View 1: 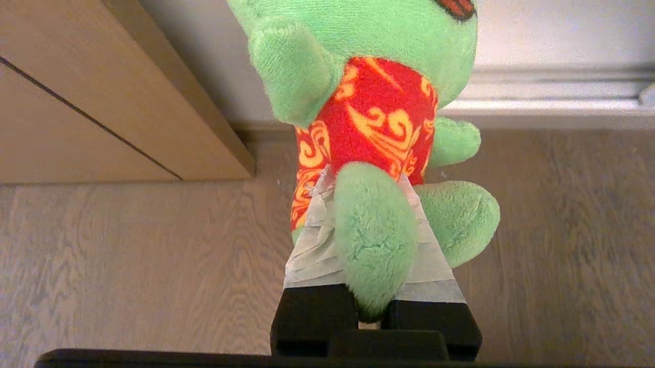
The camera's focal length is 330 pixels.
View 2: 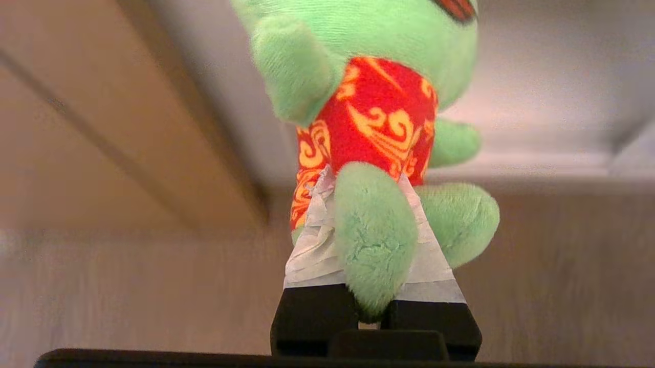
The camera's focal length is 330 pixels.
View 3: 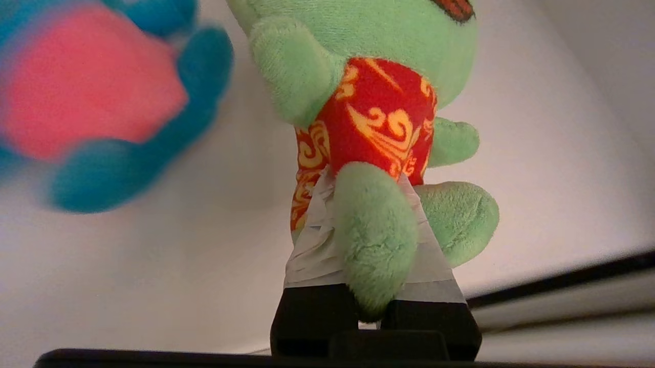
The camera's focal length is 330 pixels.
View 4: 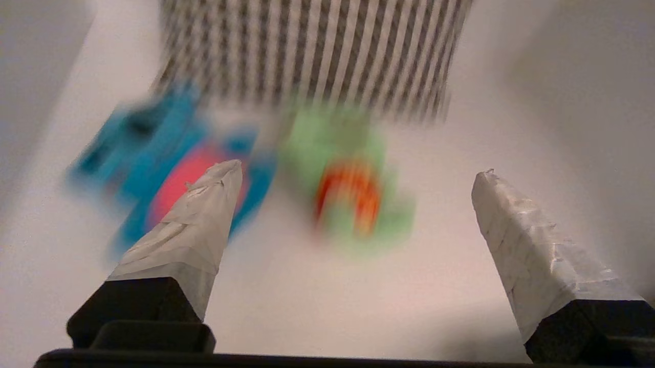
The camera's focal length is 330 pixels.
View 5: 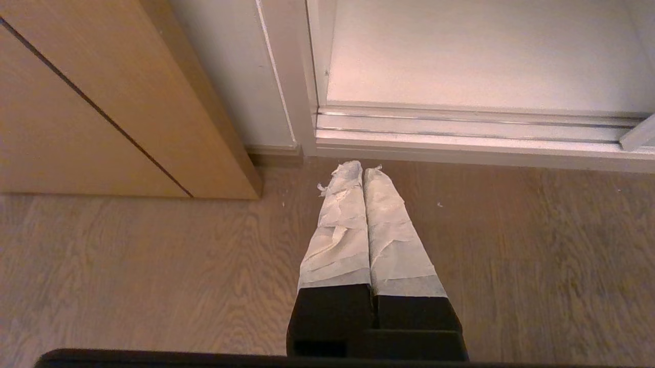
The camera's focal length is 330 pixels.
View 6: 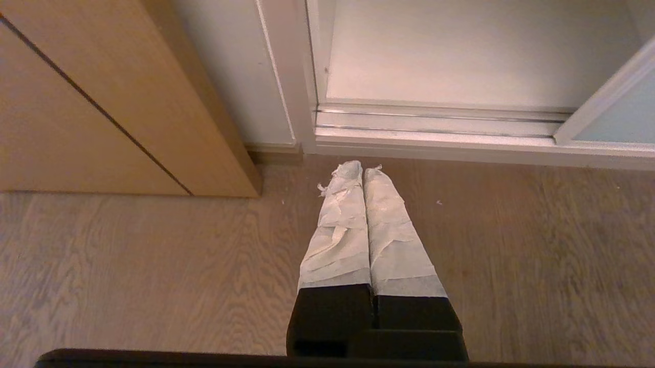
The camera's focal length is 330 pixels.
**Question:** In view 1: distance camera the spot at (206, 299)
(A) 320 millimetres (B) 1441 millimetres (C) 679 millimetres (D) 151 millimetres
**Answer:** (C) 679 millimetres

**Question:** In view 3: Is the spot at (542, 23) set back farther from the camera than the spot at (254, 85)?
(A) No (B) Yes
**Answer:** (B) Yes

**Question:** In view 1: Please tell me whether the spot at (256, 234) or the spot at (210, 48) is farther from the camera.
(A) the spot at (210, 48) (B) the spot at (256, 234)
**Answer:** (B) the spot at (256, 234)

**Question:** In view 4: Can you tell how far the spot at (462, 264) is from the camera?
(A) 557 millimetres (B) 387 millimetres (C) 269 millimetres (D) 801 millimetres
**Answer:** (B) 387 millimetres

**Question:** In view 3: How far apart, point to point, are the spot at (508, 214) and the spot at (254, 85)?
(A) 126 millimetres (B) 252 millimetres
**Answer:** (B) 252 millimetres

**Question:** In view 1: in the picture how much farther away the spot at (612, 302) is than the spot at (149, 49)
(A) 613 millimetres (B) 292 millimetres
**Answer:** (B) 292 millimetres

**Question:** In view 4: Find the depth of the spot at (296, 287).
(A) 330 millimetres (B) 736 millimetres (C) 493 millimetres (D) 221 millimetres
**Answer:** (A) 330 millimetres

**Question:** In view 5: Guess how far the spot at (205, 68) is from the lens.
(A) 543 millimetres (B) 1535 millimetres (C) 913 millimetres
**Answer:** (A) 543 millimetres

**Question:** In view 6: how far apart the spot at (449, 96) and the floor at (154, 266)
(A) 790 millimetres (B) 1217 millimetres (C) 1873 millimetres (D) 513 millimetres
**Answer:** (A) 790 millimetres

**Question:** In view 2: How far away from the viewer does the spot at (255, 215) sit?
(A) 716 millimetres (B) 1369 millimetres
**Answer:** (A) 716 millimetres

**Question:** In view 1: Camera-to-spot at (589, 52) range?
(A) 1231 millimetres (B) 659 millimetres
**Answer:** (B) 659 millimetres

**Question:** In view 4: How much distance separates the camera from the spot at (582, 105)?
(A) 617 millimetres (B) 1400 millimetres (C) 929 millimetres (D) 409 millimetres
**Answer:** (A) 617 millimetres

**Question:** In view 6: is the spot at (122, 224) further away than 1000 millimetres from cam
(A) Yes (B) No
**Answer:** (B) No

